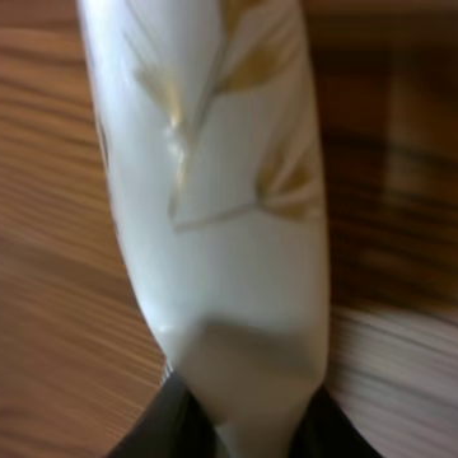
Operator: Which way should you move, and how far in each direction, so you point directly at the white Pantene tube at (201, 75)?
A) left 0.6 centimetres, down 6.6 centimetres
B) left 0.6 centimetres, up 6.6 centimetres
Robot: B
Operator: What's the camera's distance to the white Pantene tube at (201, 75)?
A) 3.8 centimetres
B) 6.5 centimetres
Robot: B
